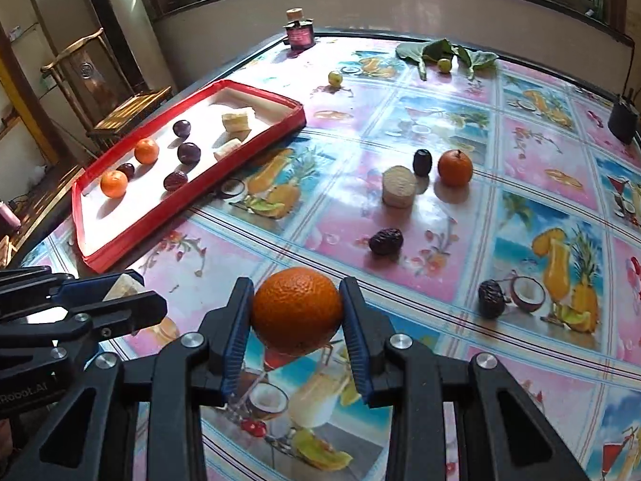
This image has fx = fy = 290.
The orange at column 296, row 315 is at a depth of 9.7 centimetres.
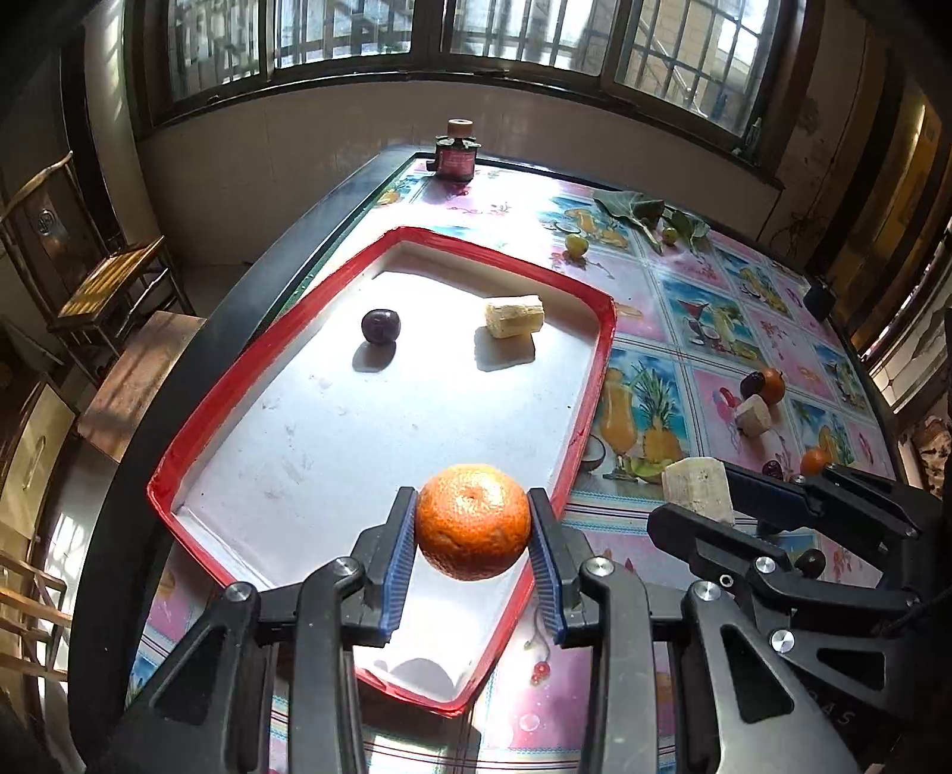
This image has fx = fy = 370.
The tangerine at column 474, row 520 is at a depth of 9.6 centimetres.
